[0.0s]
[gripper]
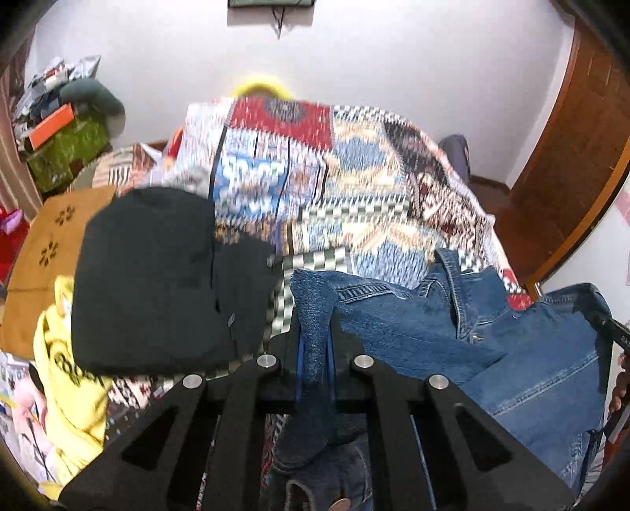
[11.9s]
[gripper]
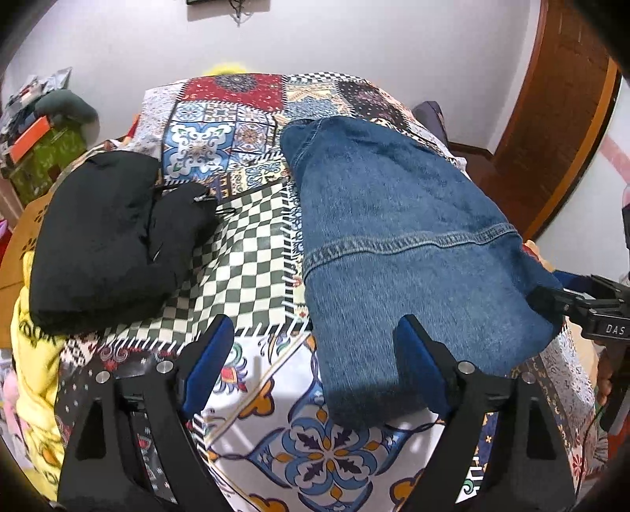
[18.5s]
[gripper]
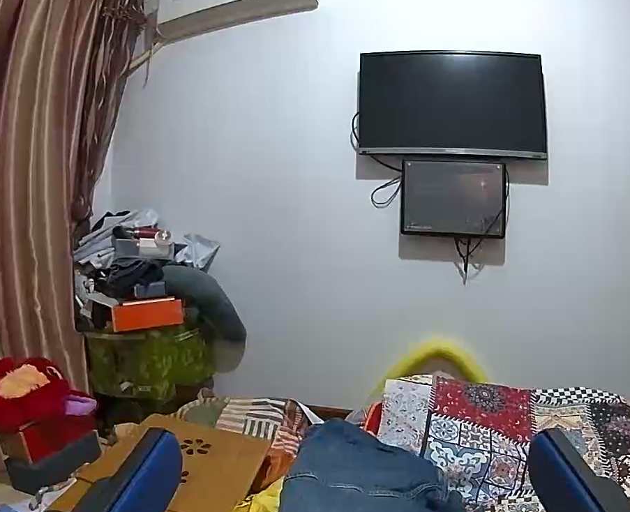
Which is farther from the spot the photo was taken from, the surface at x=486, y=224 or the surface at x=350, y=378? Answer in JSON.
{"value": "surface at x=350, y=378"}
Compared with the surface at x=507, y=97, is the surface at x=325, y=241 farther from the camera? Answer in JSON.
{"value": true}
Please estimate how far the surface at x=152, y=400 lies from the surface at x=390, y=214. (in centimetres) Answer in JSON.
{"value_cm": 119.4}
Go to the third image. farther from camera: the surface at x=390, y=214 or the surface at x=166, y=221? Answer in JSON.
{"value": "surface at x=166, y=221"}
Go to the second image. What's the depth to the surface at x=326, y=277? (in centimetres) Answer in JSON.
{"value_cm": 15.1}
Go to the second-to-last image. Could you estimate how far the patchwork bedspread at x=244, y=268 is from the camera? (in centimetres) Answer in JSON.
{"value_cm": 22.9}
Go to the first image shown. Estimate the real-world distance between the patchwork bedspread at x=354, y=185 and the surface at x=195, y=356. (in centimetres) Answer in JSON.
{"value_cm": 40.1}
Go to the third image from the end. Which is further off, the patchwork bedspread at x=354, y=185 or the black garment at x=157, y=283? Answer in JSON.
{"value": "patchwork bedspread"}
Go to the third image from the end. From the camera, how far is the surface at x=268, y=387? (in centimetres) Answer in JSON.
{"value_cm": 6.7}
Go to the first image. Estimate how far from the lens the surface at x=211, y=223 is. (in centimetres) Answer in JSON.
{"value_cm": 29.6}
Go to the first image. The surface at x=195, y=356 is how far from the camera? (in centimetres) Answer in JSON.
{"value_cm": 17.7}
